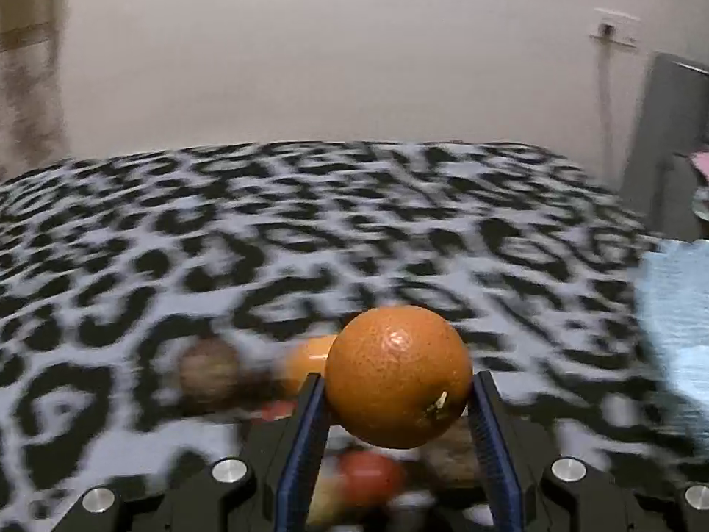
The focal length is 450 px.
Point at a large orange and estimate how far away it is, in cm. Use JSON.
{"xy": [397, 366], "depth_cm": 10.6}
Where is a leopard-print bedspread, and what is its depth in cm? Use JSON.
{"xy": [189, 239], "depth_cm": 31.3}
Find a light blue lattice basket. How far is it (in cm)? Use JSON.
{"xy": [703, 289], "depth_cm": 28.7}
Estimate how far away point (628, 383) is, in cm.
24.9
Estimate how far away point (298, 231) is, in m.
0.336
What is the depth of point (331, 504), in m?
0.163
